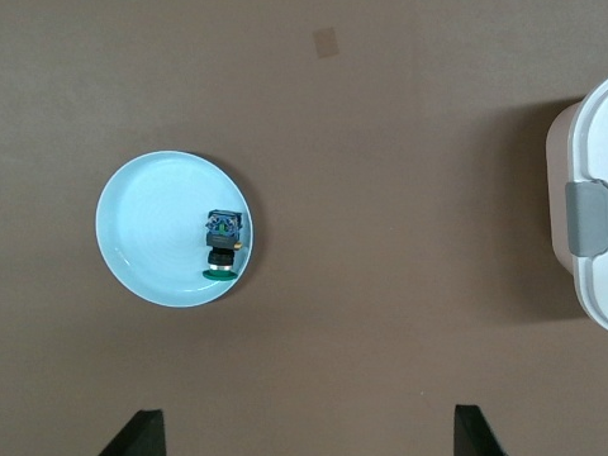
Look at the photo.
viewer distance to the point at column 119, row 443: 0.130 metres.
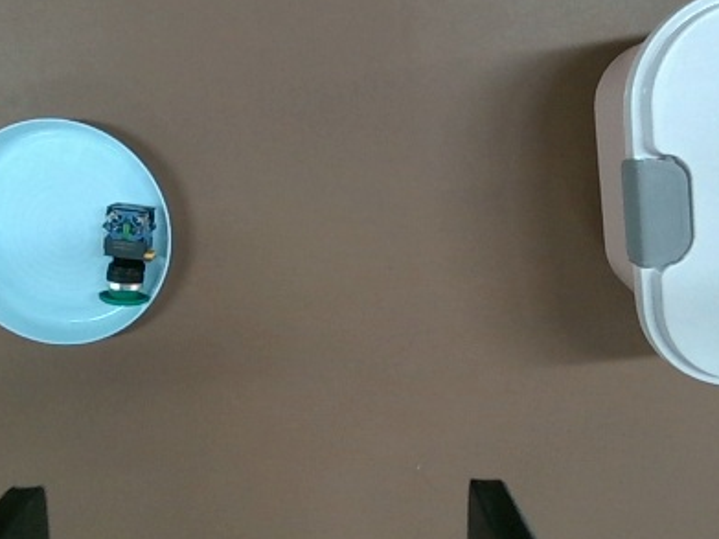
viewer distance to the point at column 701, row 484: 0.640 metres.
